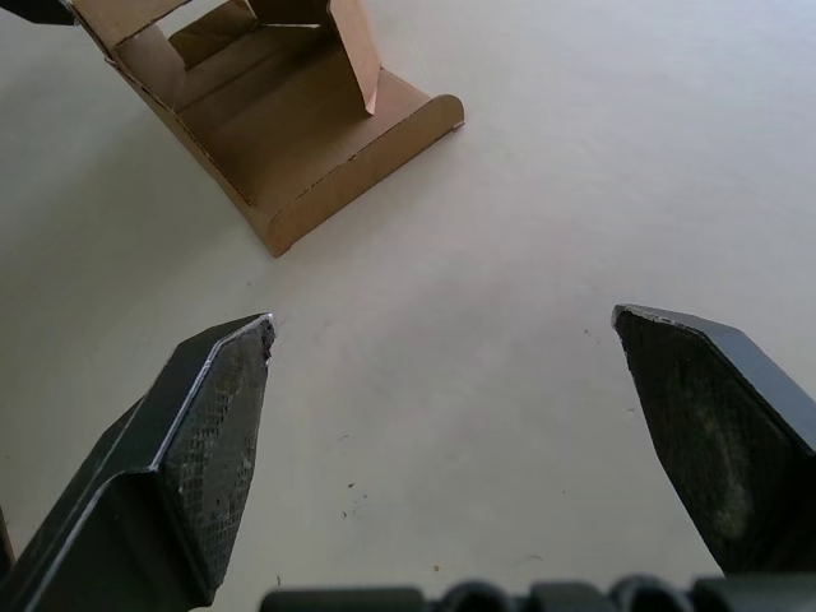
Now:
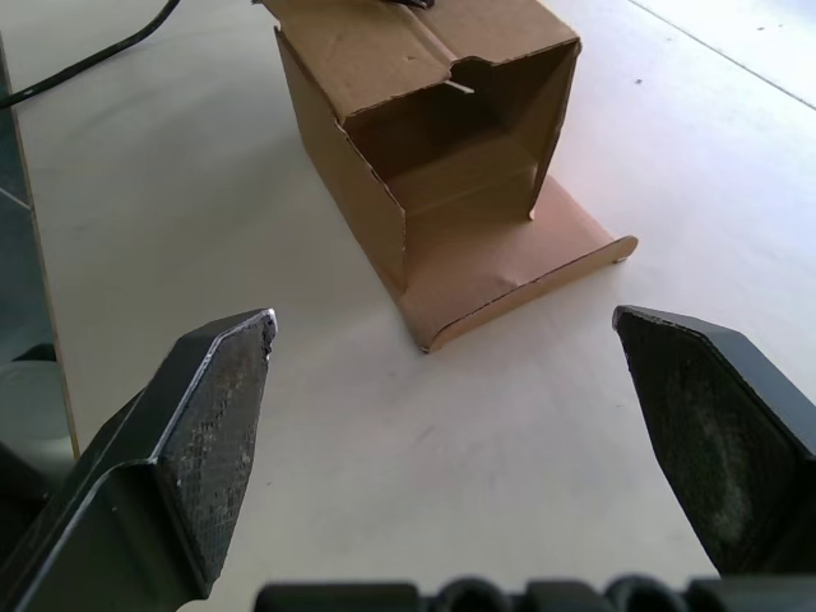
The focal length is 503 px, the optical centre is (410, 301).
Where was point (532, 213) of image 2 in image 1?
[369, 108]
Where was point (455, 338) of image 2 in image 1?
[304, 237]
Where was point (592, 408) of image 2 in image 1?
[432, 263]
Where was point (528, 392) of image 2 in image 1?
[373, 265]
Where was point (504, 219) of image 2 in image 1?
[343, 121]
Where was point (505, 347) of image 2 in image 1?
[350, 232]
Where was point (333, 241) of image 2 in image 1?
[189, 184]
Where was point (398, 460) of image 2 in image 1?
hidden
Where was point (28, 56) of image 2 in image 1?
out of view
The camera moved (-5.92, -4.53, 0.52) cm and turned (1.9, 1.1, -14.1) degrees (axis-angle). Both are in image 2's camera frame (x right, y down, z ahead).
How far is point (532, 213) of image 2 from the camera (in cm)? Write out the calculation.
Match in image 1: (369, 108)
Lens distortion: small
Without the rotation = (369, 108) rotated by (-1.9, -1.1, 14.1) degrees = (406, 121)
Shift in x = 406 - 532 = -126 px
Pixels from centre = 406 - 410 = -4 px
Depth = (focal length * move right - pixels from centre * move ahead) / shift = (503 * (-5.92) - (-4) * 0.52) / (-126) = (-2977.76 - (-2.08)) / (-126) = -2975.68 / (-126) = 23.6 cm
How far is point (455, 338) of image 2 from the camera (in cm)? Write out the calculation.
Match in image 1: (304, 237)
Lens distortion: small
Without the rotation = (304, 237) rotated by (-1.9, -1.1, 14.1) degrees = (311, 228)
Shift in x = 311 - 455 = -144 px
Pixels from centre = 311 - 410 = -99 px
Depth = (focal length * move right - pixels from centre * move ahead) / shift = (503 * (-5.92) - (-99) * 0.52) / (-144) = (-2977.76 - (-51.48)) / (-144) = -2926.28 / (-144) = 20.3 cm
